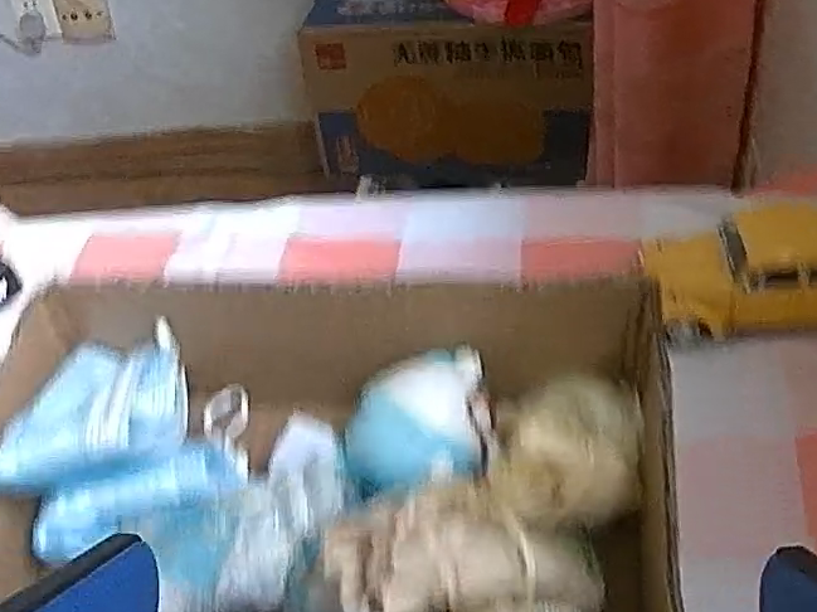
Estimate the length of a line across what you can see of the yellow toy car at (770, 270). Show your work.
Actual size ≈ 5.3 cm
Opposite edges: (766, 202), (774, 333)
Size in the image = √((774 - 766)² + (333 - 202)²) = 131 px
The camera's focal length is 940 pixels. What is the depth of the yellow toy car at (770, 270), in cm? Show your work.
Distance from the camera = focal length × actual size / size in the image = 940 × 5.3 / 131 = 38.0 cm
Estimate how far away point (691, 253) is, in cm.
37.6
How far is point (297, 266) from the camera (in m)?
0.425
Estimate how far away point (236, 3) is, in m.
1.210
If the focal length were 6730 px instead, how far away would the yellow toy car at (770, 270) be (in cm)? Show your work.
Distance from the camera = focal length × actual size / size in the image = 6730 × 5.3 / 131 = 272.3 cm
